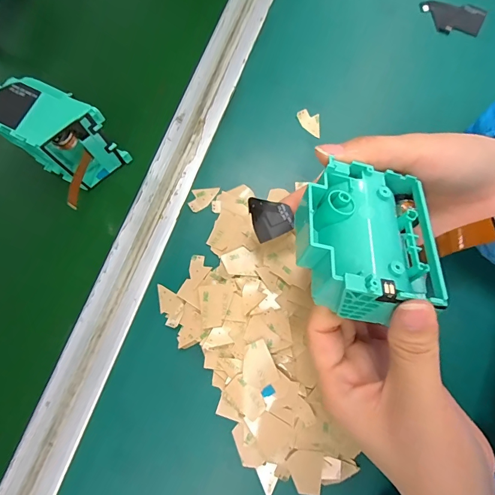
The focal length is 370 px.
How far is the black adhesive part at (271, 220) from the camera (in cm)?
24.2
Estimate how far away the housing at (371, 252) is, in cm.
18.6
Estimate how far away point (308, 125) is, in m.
0.29
